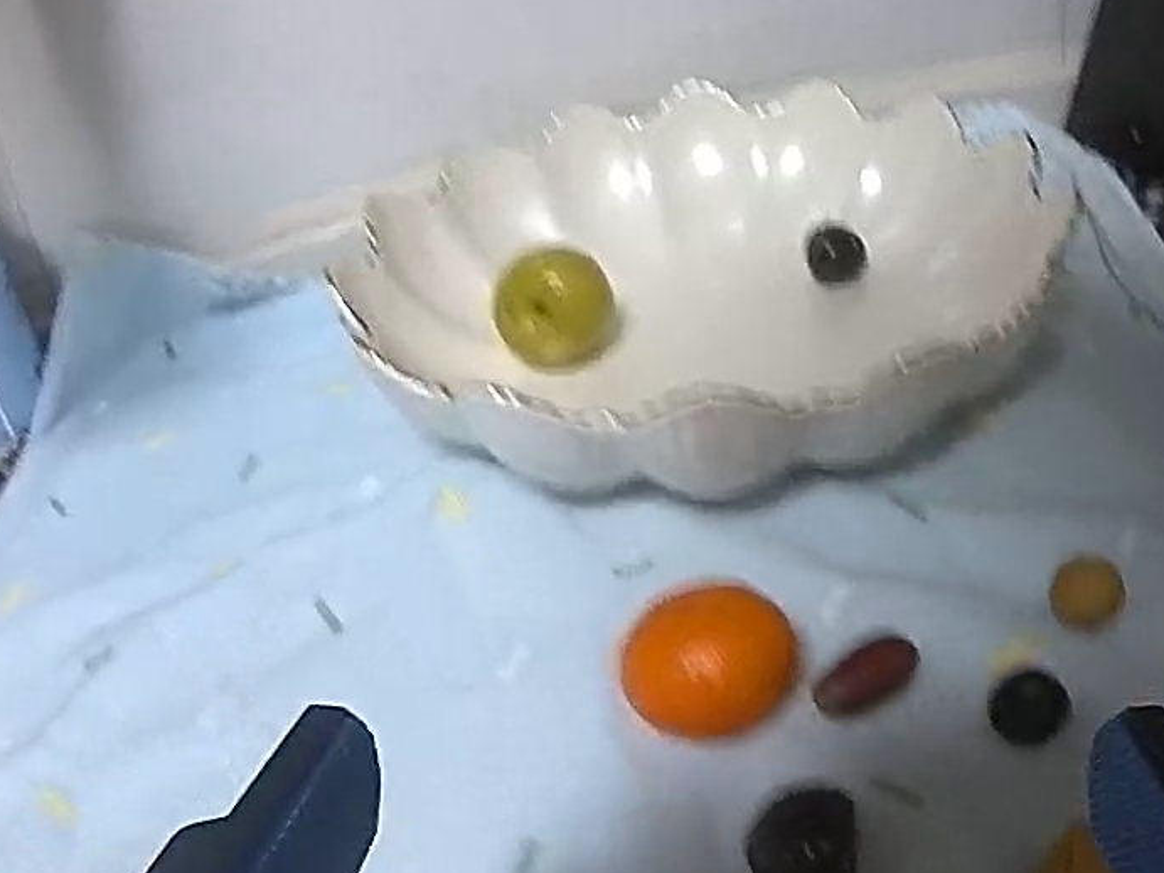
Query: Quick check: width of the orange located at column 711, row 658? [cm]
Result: About 4.6 centimeters, judging by the image.
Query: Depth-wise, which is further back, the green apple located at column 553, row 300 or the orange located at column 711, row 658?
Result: The farther one is the green apple.
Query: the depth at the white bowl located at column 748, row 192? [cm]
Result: Around 49.2 centimeters.
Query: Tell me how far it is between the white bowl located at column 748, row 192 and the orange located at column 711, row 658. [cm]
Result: About 29.5 centimeters.
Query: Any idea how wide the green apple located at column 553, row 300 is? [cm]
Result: 4.7 centimeters or so.
